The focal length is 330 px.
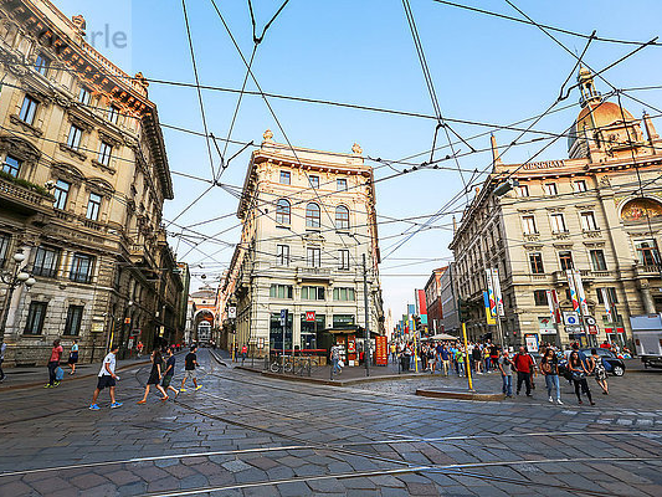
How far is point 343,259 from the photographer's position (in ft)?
102

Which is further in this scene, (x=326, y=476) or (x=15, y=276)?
(x=15, y=276)

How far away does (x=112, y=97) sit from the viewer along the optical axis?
22.7 meters

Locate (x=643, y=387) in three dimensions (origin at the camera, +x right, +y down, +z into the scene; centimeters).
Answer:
(1163, 516, 1300)

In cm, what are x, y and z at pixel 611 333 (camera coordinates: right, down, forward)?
(2447, 743, 3038)

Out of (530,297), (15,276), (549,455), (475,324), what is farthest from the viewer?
(475,324)

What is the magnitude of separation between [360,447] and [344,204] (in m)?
28.0

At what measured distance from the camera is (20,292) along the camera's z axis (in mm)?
16285

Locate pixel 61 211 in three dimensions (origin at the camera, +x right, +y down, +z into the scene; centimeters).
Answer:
(-1563, -213, 1864)

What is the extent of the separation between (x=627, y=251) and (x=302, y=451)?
39.0 metres

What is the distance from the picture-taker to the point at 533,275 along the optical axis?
3260 cm

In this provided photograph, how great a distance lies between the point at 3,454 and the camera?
4365mm

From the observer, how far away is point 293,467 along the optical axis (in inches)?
164

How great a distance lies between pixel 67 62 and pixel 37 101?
3847 mm

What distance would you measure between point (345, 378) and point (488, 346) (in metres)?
10.4

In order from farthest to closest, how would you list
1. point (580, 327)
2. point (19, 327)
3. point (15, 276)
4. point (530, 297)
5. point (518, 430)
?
point (530, 297) > point (580, 327) > point (19, 327) > point (15, 276) > point (518, 430)

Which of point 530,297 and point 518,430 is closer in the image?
point 518,430

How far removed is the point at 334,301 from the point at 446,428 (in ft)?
76.9

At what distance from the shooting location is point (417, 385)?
45.3ft

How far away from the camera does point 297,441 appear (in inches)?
210

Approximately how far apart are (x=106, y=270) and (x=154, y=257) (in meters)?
13.1

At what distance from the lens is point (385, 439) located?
5594 mm

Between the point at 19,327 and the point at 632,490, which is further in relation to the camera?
the point at 19,327
